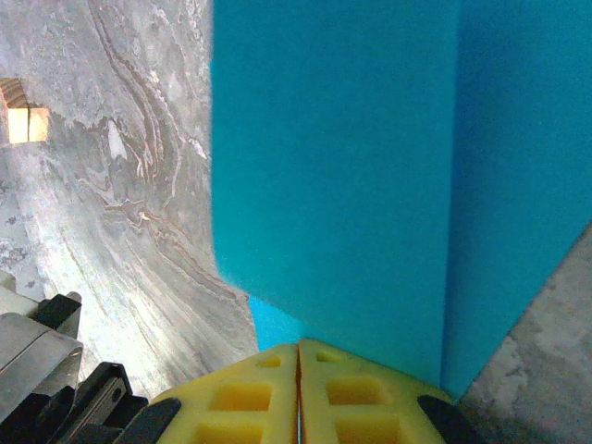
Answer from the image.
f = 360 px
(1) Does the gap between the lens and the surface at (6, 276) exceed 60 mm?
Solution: Yes.
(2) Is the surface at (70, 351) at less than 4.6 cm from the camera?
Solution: No.
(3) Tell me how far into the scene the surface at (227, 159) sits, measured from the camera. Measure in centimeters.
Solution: Approximately 10 cm.
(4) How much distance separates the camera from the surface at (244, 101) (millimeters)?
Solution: Around 86 mm.
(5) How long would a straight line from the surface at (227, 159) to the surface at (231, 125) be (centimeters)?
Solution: About 1 cm, straight-line.
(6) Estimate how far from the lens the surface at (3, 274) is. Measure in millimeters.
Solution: Estimated at 119 mm.
